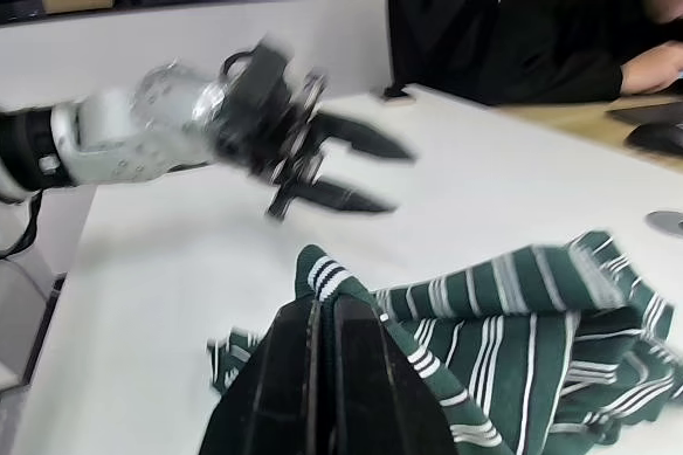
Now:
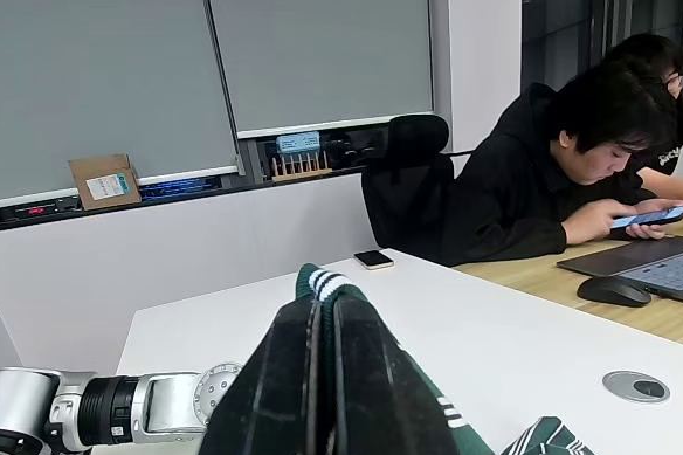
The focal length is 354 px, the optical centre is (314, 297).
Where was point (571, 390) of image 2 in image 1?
[610, 224]
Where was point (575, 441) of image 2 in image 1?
[622, 258]
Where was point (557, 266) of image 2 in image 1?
[606, 114]
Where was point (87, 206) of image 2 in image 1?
[49, 9]
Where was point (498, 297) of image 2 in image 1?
[538, 137]
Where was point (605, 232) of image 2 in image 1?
[666, 83]
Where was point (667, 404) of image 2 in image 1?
out of view
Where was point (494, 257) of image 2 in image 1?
[536, 100]
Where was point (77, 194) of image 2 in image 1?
out of view
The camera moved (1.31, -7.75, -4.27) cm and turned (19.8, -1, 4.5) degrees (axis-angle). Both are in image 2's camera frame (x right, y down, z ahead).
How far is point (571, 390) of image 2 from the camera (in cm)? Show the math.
Match in image 1: (610, 224)
Lens distortion: small
With the camera's turn undone = (610, 224) rotated by (-19.8, 1, -4.5) degrees = (612, 324)
Parallax in y = 324 - 390 = -66 px
Pixels from centre = 324 - 297 = 27 px
Depth = (focal length * move down - pixels from centre * move ahead) / parallax = (354 * (-7.75) - 27 * (-4.27)) / (-66) = (-2743.5 - (-115.29)) / (-66) = -2628.21 / (-66) = 39.8 cm
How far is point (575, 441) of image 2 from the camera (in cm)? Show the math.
Match in image 1: (622, 258)
Lens distortion: small
With the camera's turn undone = (622, 258) rotated by (-19.8, 1, -4.5) degrees = (637, 357)
Parallax in y = 357 - 441 = -84 px
Pixels from centre = 357 - 297 = 60 px
Depth = (focal length * move down - pixels from centre * move ahead) / parallax = (354 * (-7.75) - 60 * (-4.27)) / (-84) = (-2743.5 - (-256.2)) / (-84) = -2487.3 / (-84) = 29.6 cm
